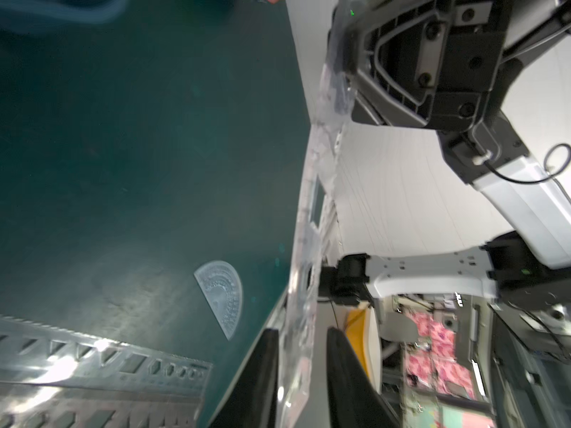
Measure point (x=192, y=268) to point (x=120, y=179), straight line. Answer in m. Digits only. 0.112
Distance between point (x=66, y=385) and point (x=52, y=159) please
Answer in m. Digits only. 0.150
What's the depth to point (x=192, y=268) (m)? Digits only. 0.283
